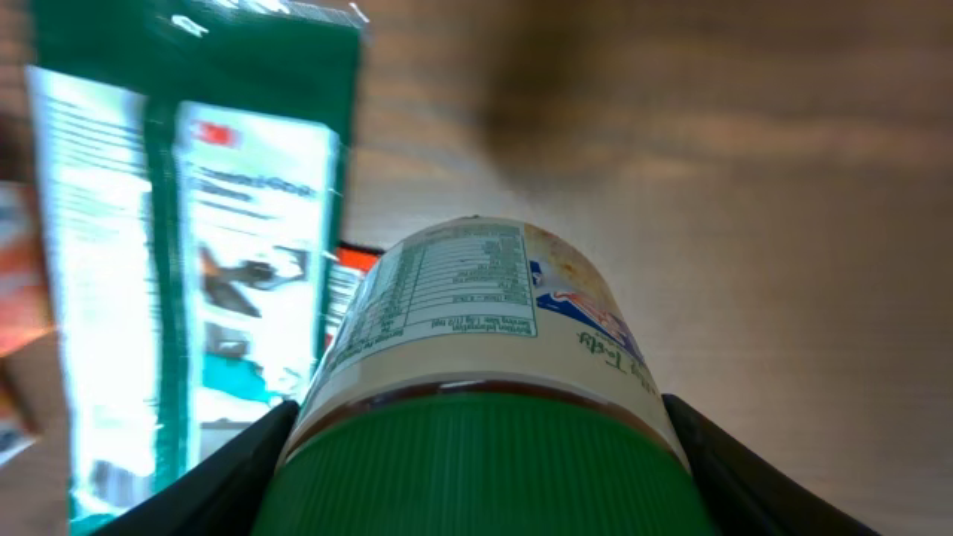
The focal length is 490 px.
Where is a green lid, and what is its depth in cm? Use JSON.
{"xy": [495, 463], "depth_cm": 5.6}
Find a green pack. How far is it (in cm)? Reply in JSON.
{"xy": [194, 91], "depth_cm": 19.1}
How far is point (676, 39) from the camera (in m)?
0.177
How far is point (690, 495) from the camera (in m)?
0.065
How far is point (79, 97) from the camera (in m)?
0.198
